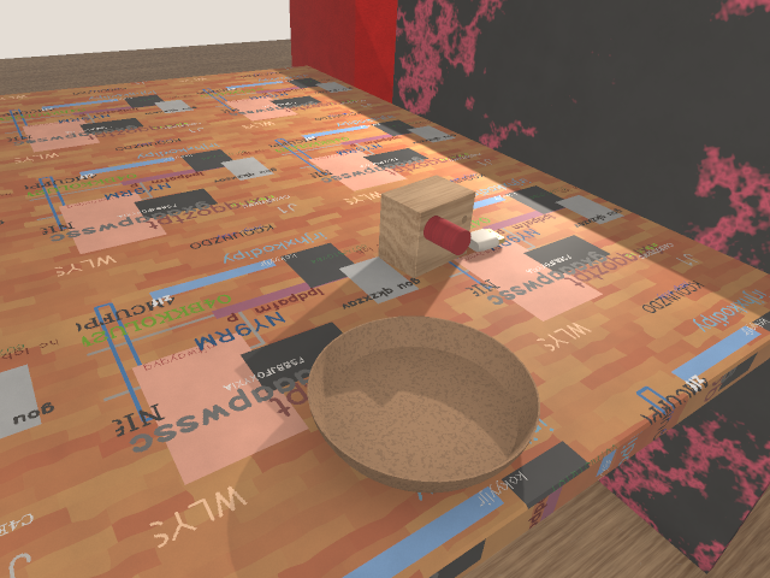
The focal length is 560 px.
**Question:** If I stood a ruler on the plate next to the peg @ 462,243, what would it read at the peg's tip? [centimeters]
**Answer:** 3.5

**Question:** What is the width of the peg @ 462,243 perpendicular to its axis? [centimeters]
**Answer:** 2.3

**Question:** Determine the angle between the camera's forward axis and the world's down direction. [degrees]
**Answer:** 56

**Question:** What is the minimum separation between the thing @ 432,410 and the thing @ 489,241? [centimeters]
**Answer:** 15.2

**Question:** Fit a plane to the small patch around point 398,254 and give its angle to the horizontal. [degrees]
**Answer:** 90

